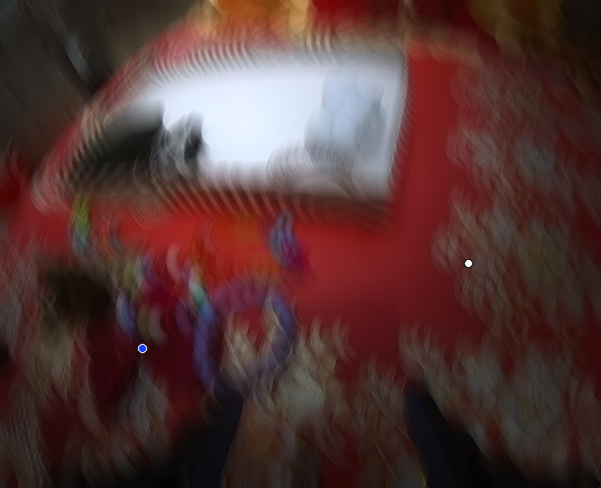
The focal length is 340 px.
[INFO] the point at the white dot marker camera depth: 21cm.
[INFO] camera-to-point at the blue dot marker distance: 19cm.
